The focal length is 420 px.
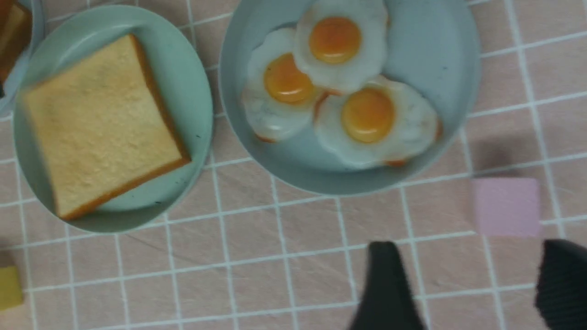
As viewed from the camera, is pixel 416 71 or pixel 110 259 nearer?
pixel 416 71

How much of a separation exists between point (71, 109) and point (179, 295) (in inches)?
7.09

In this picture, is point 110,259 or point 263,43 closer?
point 263,43

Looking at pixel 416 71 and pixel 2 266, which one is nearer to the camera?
pixel 416 71

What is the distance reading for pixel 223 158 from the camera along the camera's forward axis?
33.8 centimetres

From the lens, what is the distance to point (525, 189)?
253mm

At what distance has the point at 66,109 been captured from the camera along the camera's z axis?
1.158ft

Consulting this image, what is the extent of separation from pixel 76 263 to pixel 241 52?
0.233 metres

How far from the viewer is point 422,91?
0.989ft

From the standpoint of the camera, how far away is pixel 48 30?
0.386 meters

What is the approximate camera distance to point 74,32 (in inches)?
14.35

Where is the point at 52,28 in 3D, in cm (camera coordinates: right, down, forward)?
(-23.1, -13.4, 38.6)

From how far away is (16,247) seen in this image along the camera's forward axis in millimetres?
382

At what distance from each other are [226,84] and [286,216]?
4.48 inches

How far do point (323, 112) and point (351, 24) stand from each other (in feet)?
0.221

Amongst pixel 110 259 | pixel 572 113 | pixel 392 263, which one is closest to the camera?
pixel 392 263

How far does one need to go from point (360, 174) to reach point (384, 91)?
0.063m

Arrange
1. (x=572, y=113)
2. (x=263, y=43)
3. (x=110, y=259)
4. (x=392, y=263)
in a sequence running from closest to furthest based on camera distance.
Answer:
(x=392, y=263) → (x=572, y=113) → (x=263, y=43) → (x=110, y=259)

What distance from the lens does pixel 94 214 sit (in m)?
0.354

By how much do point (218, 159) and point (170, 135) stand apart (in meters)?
0.041

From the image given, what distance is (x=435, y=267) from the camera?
0.966 ft

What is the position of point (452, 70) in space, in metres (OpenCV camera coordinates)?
(0.107, -0.073, 0.297)

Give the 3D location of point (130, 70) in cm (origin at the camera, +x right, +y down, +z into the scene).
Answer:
(-13.9, -8.2, 33.8)
